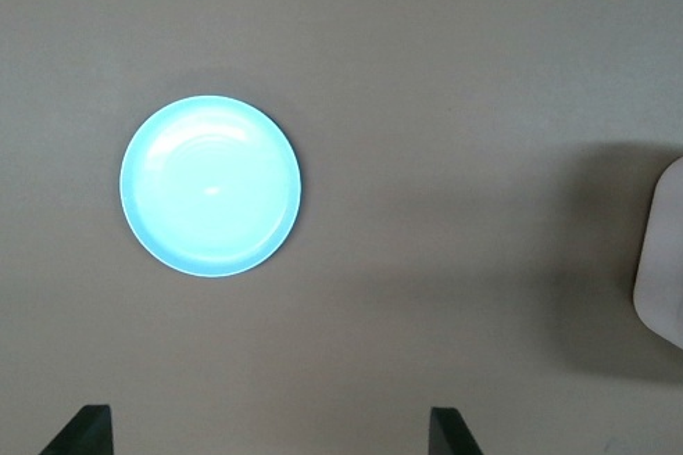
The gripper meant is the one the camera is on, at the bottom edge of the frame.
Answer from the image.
Report the depth value at the light blue plate at 208,169. -> approximately 22.2 inches
Based on this wrist cam shot, is the light blue plate at 208,169 left of where the TCP is now? -> yes
Using the camera on my hand, how far up or down is the light blue plate at 208,169 from where I point? -> 3.7 inches up
